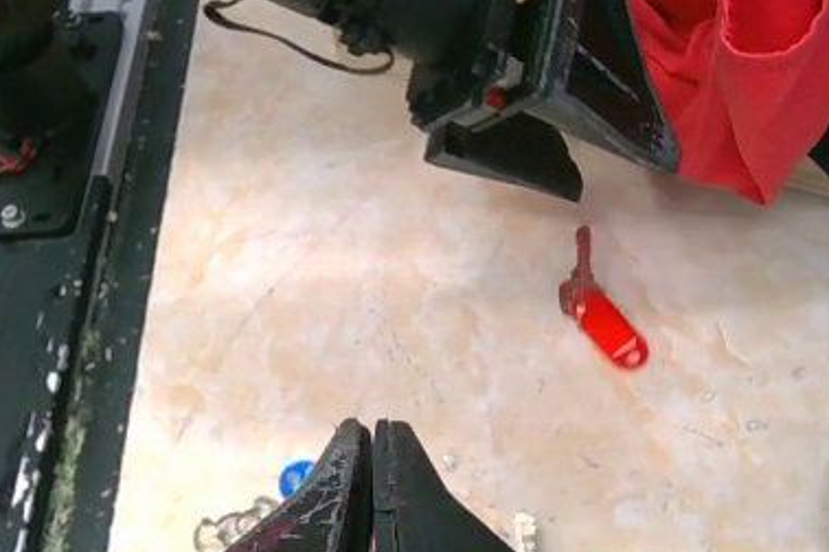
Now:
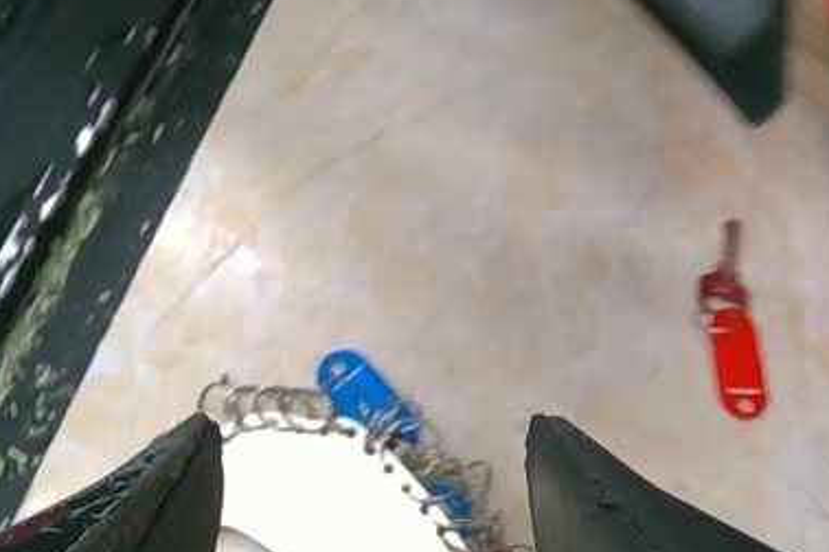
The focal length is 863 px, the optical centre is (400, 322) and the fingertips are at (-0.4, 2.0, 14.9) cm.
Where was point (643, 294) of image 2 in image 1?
[514, 328]
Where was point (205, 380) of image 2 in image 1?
[195, 524]
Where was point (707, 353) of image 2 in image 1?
[581, 351]
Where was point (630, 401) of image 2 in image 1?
[531, 415]
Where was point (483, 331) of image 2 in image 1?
[399, 405]
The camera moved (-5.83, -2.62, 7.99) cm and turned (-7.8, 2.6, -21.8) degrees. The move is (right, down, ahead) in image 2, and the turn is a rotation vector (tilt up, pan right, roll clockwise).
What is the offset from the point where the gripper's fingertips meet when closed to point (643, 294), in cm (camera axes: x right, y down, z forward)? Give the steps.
Match in image 1: (514, 328)
Lens distortion: small
Corrected for the turn = (514, 328) rotated by (7.8, -2.6, 21.8) degrees = (487, 248)
Shift in x = 487 - 643 = -156 px
Pixels from centre = 487 - 400 = 87 px
Depth = (focal length × move right - pixels from centre × move ahead) / shift = (863 × (-5.83) - 87 × 7.99) / (-156) = (-5031.29 - 695.13) / (-156) = -5726.42 / (-156) = 36.7 cm
Right of the camera = (x - centre x) × depth / focal length = (643 - 400) × 36.7 / 863 = 10.3 cm
Down from the camera = (y - centre y) × depth / focal length = (294 - 322) × 36.7 / 863 = -1.2 cm
Offset = (right, down, depth) - fingertips = (10.3, -1.2, 36.7) - (-0.4, 2.0, 14.9) = (10.7, -3.2, 21.8) cm
Between the fingers? no
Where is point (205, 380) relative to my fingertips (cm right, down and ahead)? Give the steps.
Match in image 1: (195, 524)
Lens distortion: small
Corrected for the turn = (195, 524) rotated by (7.8, -2.6, 21.8) degrees = (119, 311)
Shift in x = 119 - 205 = -86 px
Pixels from centre = 119 - 400 = -281 px
Depth = (focal length × move right - pixels from centre × move ahead) / shift = (863 × (-5.83) - (-281) × 7.99) / (-86) = (-5031.29 - (-2245.19)) / (-86) = -2786.1 / (-86) = 32.4 cm
Right of the camera = (x - centre x) × depth / focal length = (205 - 400) × 32.4 / 863 = -7.3 cm
Down from the camera = (y - centre y) × depth / focal length = (380 - 322) × 32.4 / 863 = 2.2 cm
Offset = (right, down, depth) - fingertips = (-7.3, 2.2, 32.4) - (-0.4, 2.0, 14.9) = (-6.9, 0.2, 17.5) cm
Between the fingers? no
